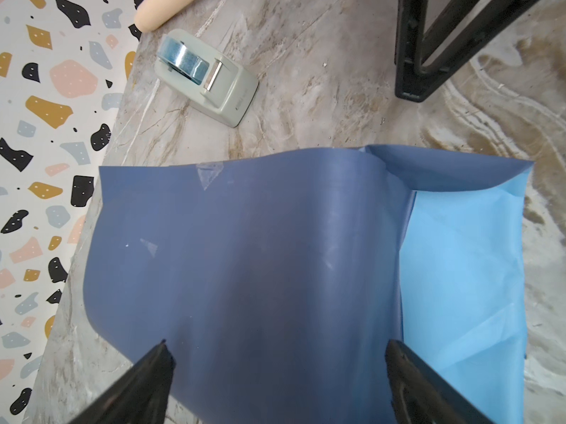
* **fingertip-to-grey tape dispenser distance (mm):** 252
